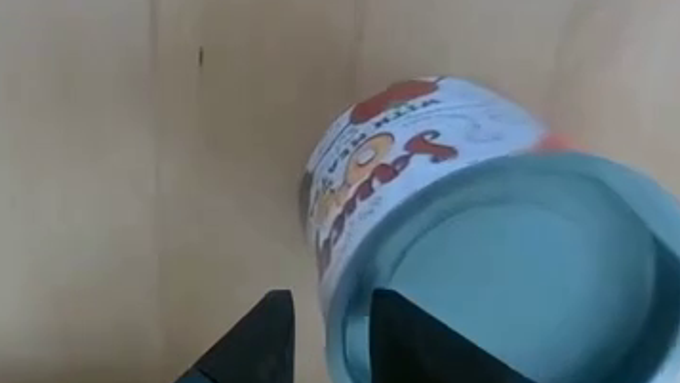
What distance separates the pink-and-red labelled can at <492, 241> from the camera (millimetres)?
Roughly 117 millimetres from the viewpoint.
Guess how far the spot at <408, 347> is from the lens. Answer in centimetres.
8.3 centimetres.
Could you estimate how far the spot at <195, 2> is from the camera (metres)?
Roughly 0.135 metres from the viewpoint.
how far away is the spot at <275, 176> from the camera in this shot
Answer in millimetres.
The camera is 153 millimetres from the spot at <275, 176>.
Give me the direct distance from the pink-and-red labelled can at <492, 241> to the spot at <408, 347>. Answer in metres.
Estimated: 0.040 metres.
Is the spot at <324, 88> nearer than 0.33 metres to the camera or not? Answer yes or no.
Yes.
